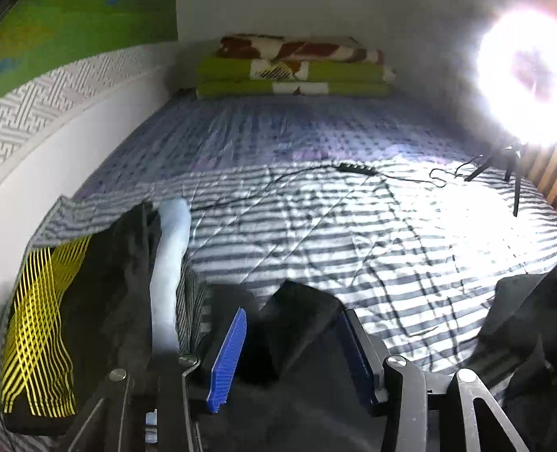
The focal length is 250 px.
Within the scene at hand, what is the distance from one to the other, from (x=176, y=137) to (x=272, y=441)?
0.826 m

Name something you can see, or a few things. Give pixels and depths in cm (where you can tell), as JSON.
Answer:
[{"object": "large black garment", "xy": [291, 423], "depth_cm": 17.8}, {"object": "dark cloth", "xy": [539, 327]}, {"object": "pale cloth", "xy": [171, 264], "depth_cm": 25.1}, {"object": "ring light", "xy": [536, 79]}, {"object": "striped bedspread", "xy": [371, 236], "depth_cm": 36.2}]

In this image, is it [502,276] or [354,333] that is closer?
[354,333]

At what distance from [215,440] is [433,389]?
216mm

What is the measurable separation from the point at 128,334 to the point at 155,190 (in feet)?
1.330

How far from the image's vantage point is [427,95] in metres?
1.029

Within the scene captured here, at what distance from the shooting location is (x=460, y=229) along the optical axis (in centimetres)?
37.1

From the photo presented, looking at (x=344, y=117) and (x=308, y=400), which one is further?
(x=344, y=117)

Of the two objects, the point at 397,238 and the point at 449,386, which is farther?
the point at 397,238

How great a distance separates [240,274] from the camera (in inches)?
12.69

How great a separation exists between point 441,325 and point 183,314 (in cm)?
31.7

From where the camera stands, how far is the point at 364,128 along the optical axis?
2.291 feet

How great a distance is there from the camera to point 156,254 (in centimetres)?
24.3

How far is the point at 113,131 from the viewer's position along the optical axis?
68.6cm

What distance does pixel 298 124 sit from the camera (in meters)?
0.721

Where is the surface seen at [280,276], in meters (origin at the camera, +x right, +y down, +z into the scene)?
(0.003, 0.065, 0.317)

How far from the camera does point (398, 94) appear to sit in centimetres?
115.2

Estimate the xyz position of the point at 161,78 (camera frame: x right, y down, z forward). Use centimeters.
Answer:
(-57.5, -73.0, 95.6)
